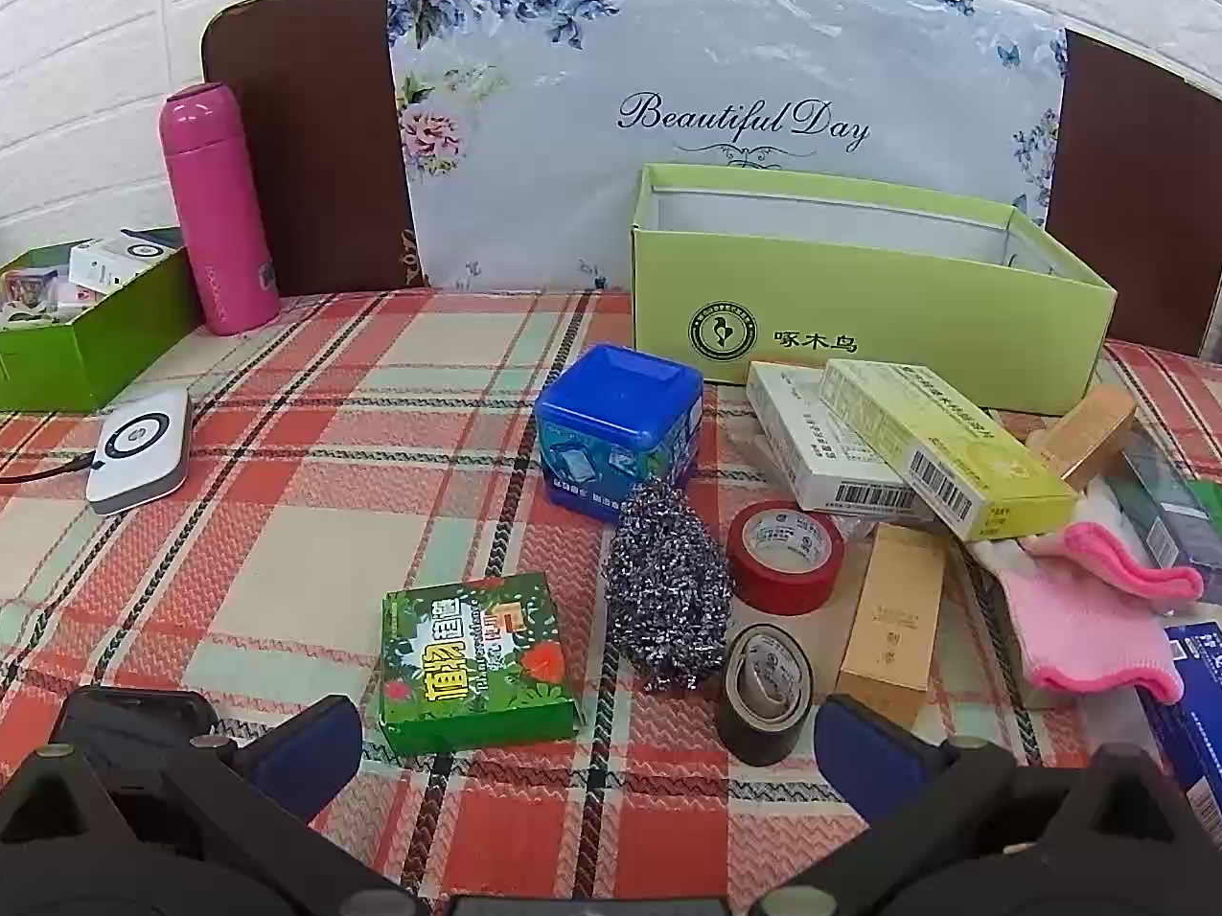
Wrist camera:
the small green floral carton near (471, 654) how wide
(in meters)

About 0.060 m.

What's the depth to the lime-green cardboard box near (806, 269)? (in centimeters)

About 33.0 cm.

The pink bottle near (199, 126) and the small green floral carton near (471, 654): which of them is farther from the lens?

The pink bottle, by depth.

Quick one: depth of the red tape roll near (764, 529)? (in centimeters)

That's 27.8 cm.

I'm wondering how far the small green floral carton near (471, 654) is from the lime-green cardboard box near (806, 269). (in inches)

Somewhere around 9.7 in.

